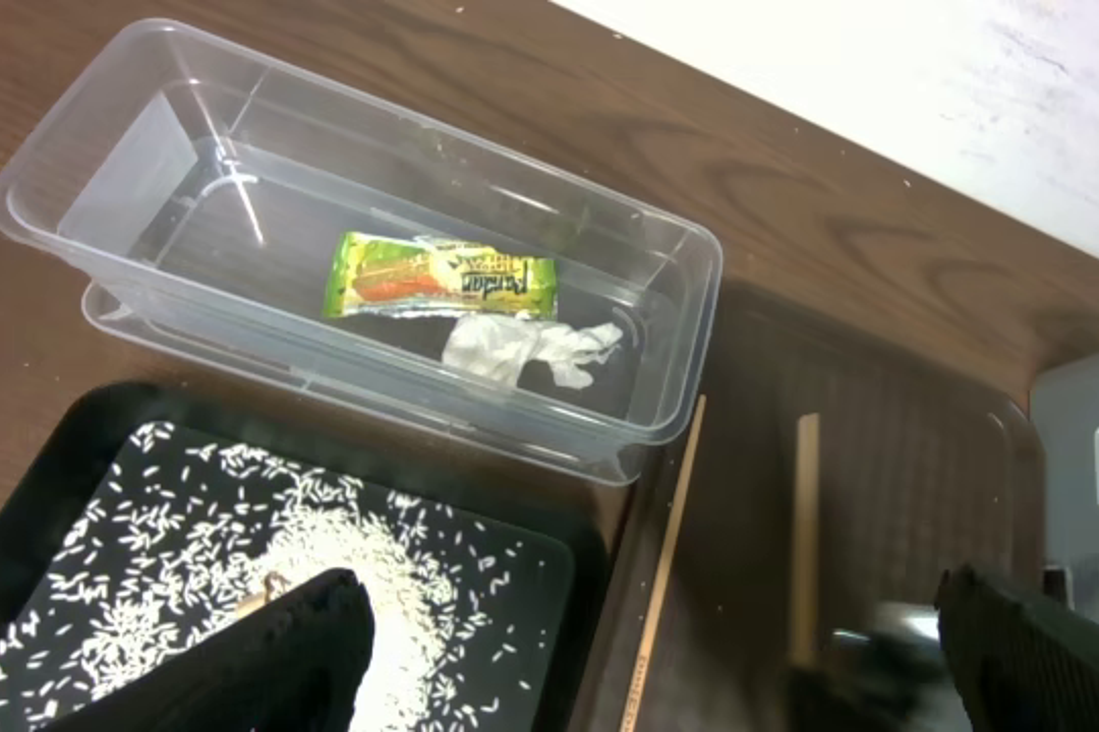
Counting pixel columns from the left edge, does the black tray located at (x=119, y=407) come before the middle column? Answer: Yes
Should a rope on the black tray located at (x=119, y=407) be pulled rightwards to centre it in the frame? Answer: Yes
